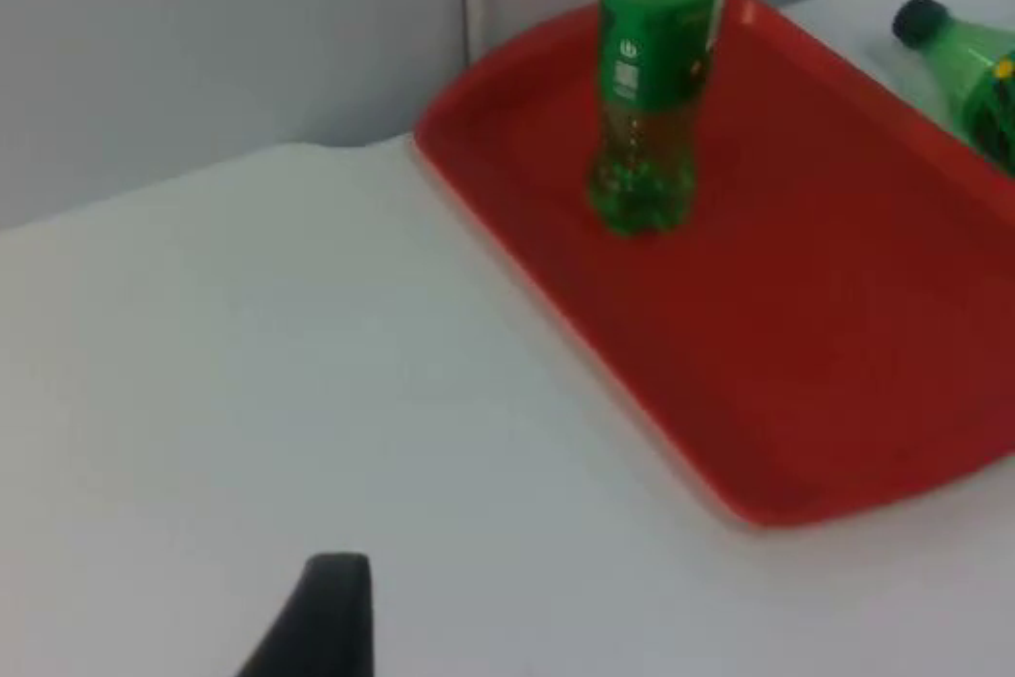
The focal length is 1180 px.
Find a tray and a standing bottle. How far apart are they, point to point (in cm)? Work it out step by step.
Tray: at (824, 325), depth ≈ 60.6 cm
Standing bottle: at (652, 35), depth ≈ 55.5 cm
Difference in the image plane ≈ 16.8 cm
Depth difference = 60.6 - 55.5 = 5.1 cm
Total distance = sqrt(difference in the image plane^2 + depth difference^2) = sqrt(16.8^2 + 5.1^2) = 17.6 cm
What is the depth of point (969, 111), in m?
0.670
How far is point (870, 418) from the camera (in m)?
0.566
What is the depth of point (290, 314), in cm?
64.9
